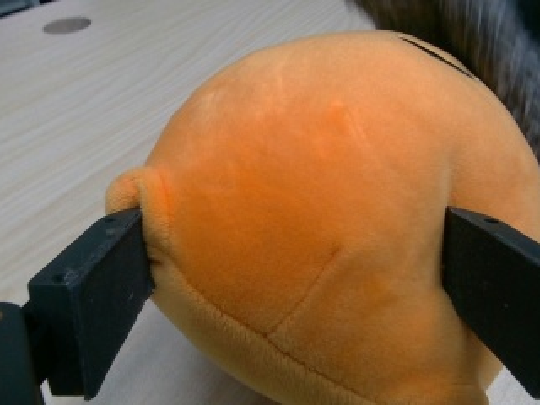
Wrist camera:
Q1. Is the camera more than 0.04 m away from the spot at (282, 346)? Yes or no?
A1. Yes.

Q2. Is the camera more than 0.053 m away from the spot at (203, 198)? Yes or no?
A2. Yes.

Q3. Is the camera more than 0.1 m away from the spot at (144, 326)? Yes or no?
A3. Yes.

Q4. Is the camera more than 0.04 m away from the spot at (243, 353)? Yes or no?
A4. Yes.

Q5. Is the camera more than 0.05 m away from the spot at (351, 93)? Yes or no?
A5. Yes.

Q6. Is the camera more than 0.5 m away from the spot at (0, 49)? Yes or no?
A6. No.

